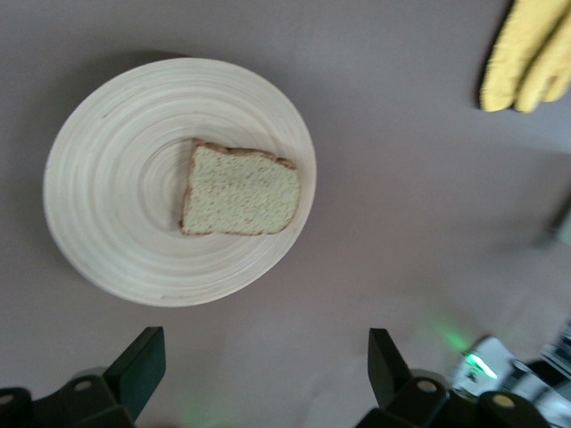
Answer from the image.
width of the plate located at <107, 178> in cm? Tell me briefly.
Approximately 29.8cm.
